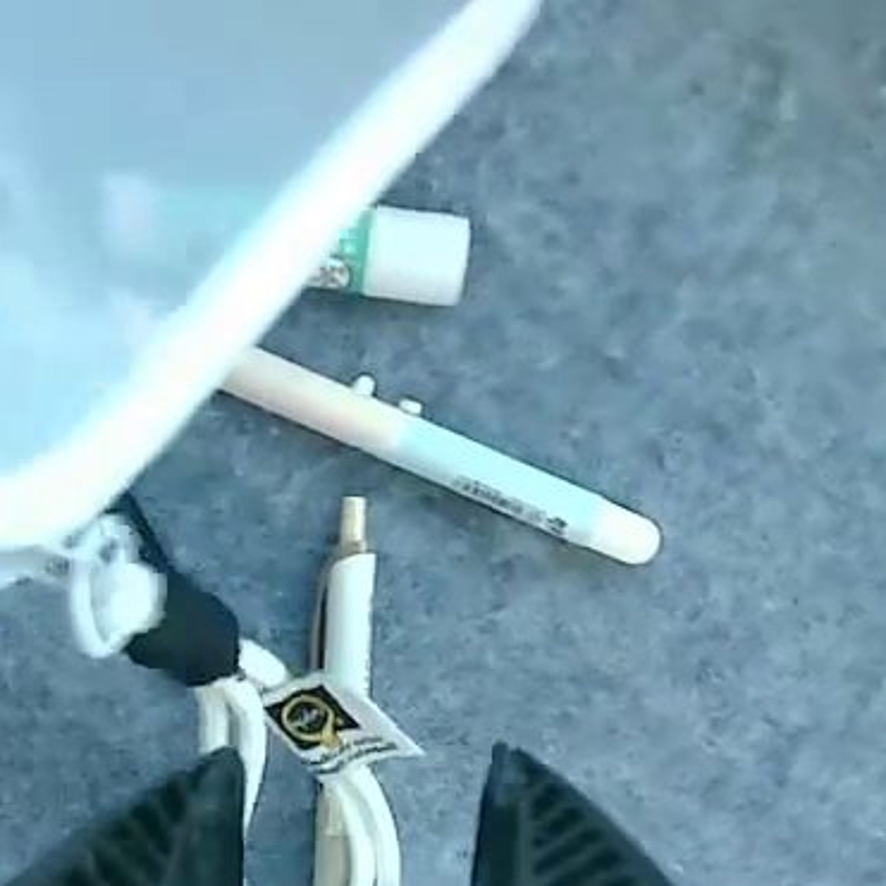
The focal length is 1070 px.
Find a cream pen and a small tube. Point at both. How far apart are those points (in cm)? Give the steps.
Cream pen: at (349, 598), depth ≈ 24.8 cm
Small tube: at (395, 251), depth ≈ 24.0 cm
Offset across the image ≈ 7.8 cm
Depth offset = 24.8 - 24.0 = 0.8 cm
Distance = √(offset across the image² + depth offset²) = √(7.8² + 0.8²) = 7.8 cm
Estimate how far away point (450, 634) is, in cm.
25.7
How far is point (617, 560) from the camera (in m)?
0.249
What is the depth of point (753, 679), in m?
0.257
